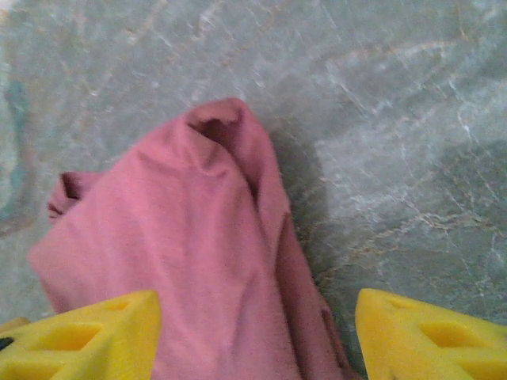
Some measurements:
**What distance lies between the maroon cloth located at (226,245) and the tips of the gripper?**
~4 centimeters

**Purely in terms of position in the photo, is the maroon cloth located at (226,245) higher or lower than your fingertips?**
higher

